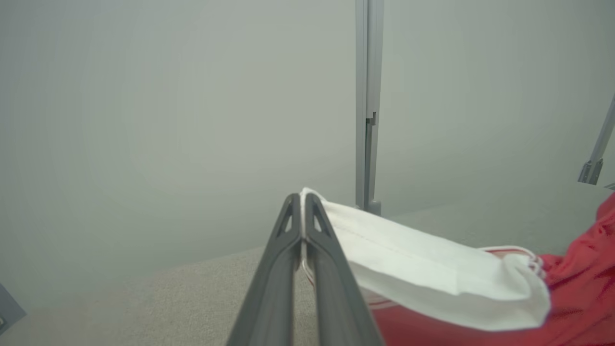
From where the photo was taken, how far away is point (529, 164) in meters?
0.844

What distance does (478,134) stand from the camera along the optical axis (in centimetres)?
74.0

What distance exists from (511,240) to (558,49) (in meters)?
0.796

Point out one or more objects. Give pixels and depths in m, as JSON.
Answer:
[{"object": "grey post", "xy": [367, 105], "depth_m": 0.624}]

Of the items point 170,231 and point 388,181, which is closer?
point 170,231

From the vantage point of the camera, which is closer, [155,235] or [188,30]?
[188,30]

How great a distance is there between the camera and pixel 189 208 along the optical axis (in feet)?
1.918

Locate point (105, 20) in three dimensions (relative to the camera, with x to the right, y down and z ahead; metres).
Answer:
(-0.389, -0.305, 0.416)

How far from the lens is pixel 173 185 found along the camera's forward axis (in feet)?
1.820

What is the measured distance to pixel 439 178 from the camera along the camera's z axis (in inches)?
30.14

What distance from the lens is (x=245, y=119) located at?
1.796ft

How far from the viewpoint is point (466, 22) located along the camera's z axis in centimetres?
59.9

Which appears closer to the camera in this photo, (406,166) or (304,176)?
(304,176)

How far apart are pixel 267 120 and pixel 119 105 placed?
30.9 cm

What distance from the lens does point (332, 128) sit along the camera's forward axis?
2.000 feet

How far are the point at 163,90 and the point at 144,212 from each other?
0.294 meters

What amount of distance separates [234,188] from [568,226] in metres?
0.657

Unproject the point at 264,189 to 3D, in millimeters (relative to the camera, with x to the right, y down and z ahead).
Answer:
(-122, 20, 619)
